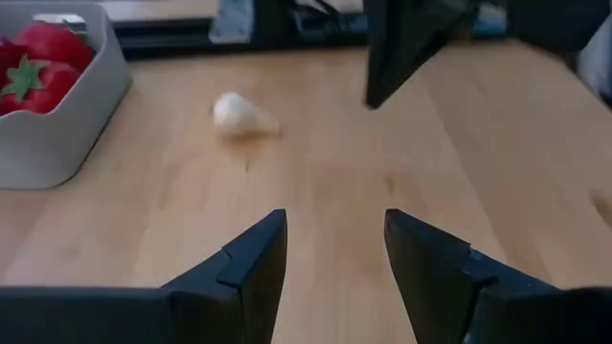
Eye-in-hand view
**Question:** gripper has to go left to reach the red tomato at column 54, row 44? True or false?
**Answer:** true

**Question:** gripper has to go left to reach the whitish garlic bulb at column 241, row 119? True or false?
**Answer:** true

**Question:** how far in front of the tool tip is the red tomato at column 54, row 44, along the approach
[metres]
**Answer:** 0.232 metres

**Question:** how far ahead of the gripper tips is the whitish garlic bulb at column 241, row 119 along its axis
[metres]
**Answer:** 0.198 metres

